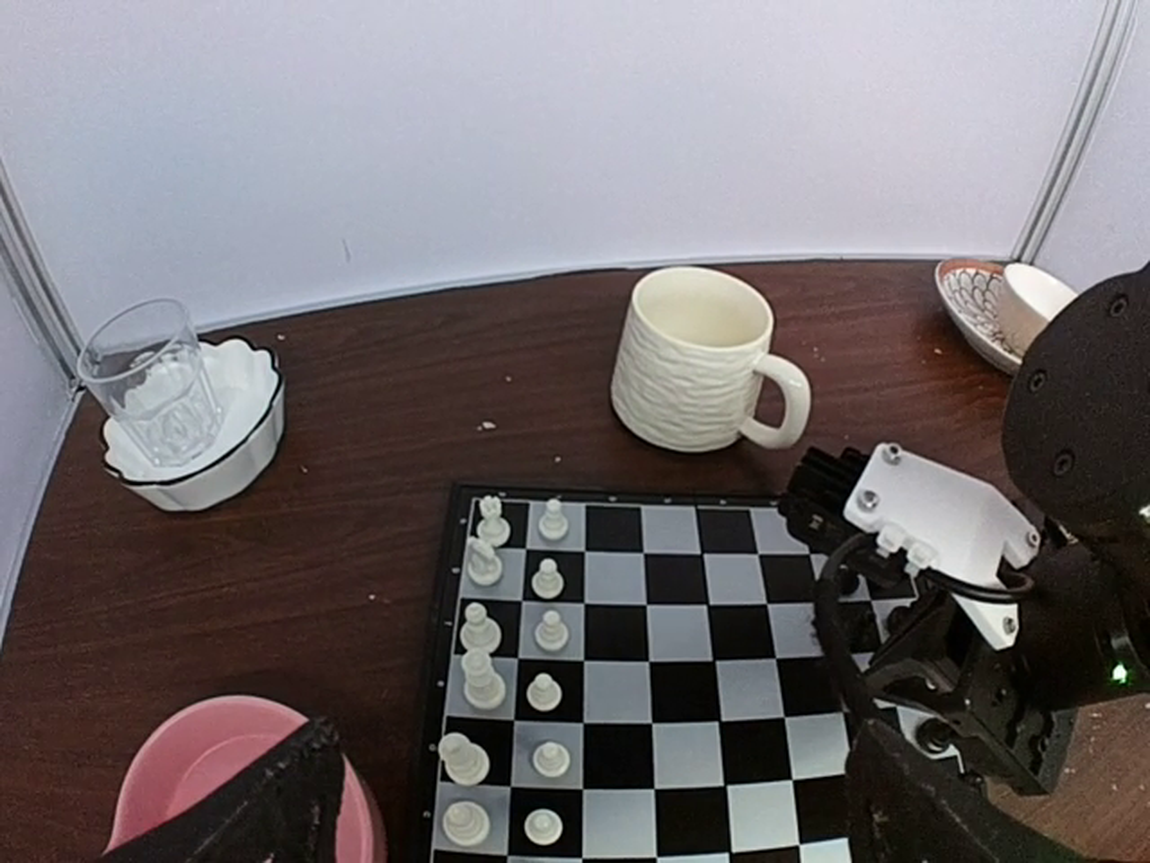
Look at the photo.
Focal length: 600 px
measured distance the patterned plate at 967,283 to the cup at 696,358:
43.0 centimeters.
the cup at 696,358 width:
10.5 centimeters.
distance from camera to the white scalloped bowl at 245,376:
38.5 centimeters.
